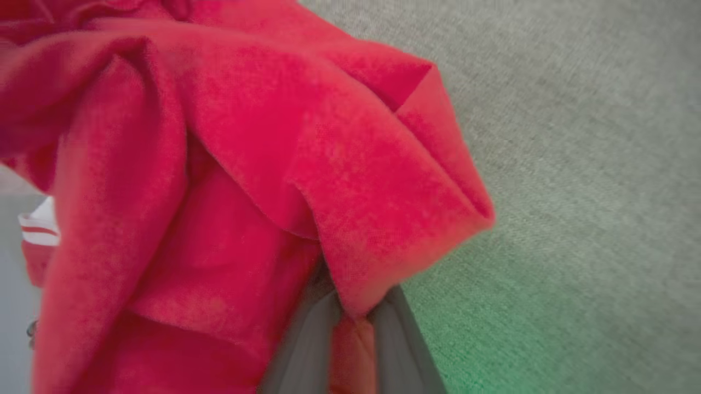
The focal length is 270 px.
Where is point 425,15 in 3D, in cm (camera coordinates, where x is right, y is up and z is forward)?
(3.1, 8.5, 11.1)

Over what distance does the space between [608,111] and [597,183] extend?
0.087 feet

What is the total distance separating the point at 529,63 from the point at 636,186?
58 millimetres

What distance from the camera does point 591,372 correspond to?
8.7 centimetres

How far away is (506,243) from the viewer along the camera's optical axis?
96mm

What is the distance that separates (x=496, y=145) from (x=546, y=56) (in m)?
0.040

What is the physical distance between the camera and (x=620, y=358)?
0.085m

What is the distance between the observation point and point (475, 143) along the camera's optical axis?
10.1 centimetres

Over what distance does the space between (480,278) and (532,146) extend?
5.1 centimetres

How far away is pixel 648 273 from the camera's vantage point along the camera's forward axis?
0.085 metres

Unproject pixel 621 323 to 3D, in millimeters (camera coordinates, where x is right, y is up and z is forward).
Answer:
(91, -35, 86)

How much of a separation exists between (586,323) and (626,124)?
0.071m

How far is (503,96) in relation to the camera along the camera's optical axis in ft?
0.329

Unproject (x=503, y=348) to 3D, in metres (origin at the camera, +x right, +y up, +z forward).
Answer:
(0.054, -0.046, 0.093)

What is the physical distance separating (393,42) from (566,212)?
0.307 ft

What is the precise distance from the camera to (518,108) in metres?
0.099

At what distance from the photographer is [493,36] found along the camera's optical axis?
0.104 m

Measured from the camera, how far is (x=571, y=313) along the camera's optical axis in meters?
0.089
